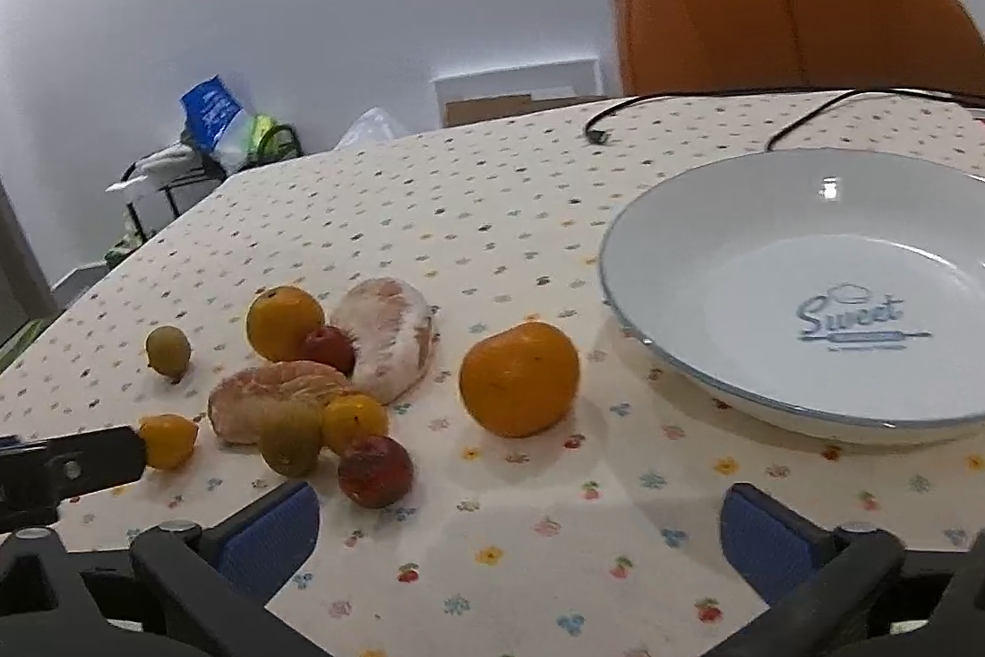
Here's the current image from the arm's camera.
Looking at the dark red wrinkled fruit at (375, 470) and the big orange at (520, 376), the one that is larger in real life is the big orange.
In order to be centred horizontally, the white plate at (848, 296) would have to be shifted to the left.
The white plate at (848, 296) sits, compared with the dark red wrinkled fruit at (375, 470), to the right in the photo.
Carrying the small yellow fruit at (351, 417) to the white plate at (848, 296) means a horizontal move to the right in the frame.
